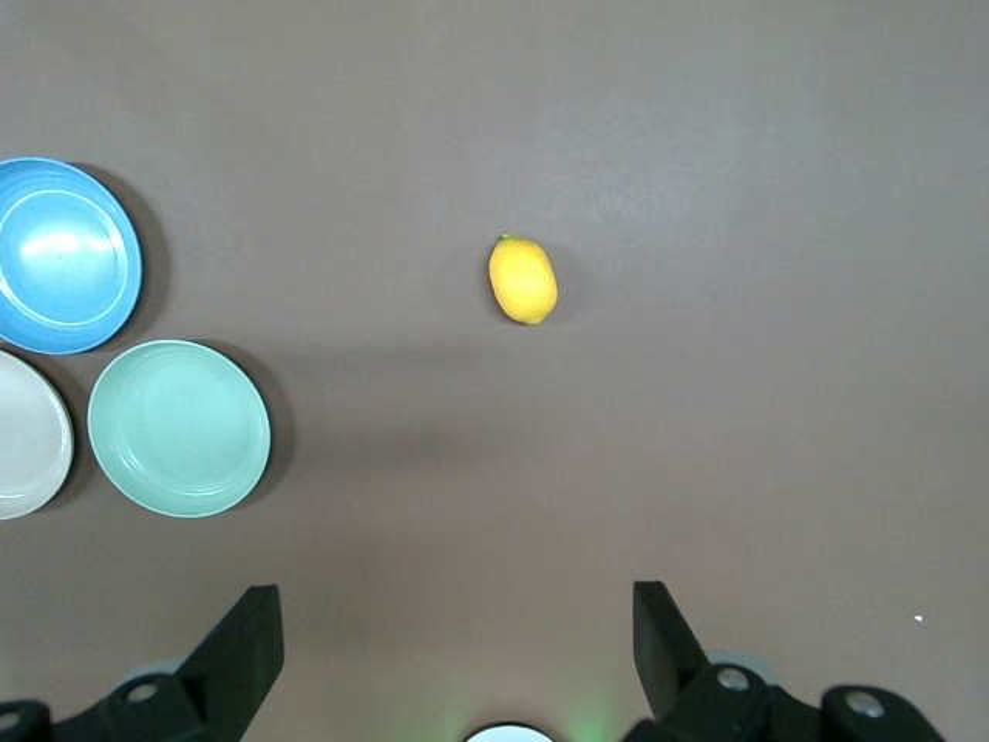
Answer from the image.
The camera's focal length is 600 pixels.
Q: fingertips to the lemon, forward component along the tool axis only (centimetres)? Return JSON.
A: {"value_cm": 41.9}
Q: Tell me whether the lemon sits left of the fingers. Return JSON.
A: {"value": false}
